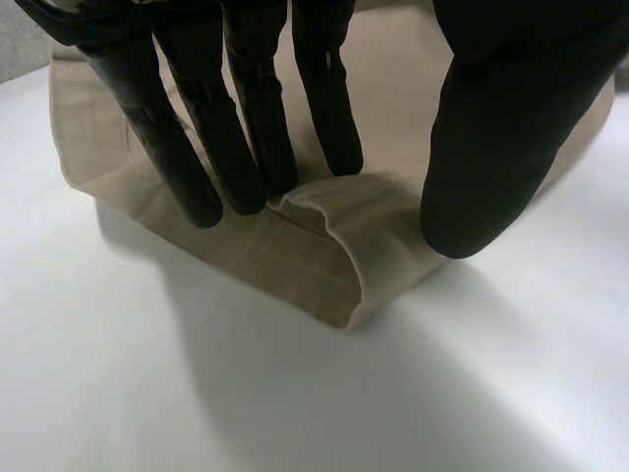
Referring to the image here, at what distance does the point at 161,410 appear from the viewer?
18.8cm

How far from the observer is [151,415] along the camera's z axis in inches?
7.36

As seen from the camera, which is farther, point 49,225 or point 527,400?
point 49,225

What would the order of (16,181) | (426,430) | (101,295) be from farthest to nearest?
1. (16,181)
2. (101,295)
3. (426,430)

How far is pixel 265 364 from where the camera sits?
193mm

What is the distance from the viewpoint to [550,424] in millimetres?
161

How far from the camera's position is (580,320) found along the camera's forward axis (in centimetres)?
18.4

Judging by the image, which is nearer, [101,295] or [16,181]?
[101,295]

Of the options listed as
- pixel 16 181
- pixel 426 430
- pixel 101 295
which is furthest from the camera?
pixel 16 181

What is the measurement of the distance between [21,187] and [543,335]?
0.385m

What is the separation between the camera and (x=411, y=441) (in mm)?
161

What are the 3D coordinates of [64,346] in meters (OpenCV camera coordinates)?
(-0.143, 0.061, 0.217)

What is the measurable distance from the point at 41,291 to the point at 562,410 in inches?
11.55

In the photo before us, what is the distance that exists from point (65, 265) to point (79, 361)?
0.077m

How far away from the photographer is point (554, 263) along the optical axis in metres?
0.207

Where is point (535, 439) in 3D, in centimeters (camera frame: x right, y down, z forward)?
(9.1, 8.3, 15.8)

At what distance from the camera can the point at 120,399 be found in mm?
194

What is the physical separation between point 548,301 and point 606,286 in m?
0.030

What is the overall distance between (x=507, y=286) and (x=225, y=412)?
15.6cm

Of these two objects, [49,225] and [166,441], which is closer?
[166,441]

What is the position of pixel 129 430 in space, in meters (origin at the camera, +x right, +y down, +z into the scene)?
(-0.090, 0.092, 0.184)

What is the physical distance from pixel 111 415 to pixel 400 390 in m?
0.142

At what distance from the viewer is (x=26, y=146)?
1.175ft
